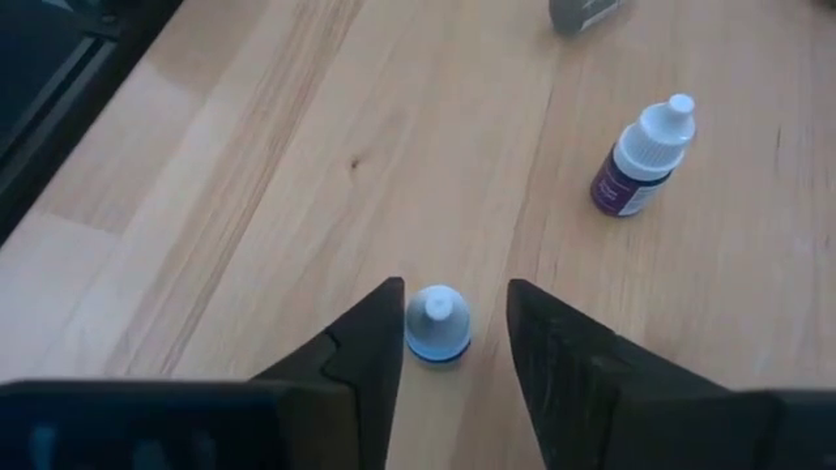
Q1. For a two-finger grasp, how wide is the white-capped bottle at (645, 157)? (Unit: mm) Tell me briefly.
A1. About 17 mm across.

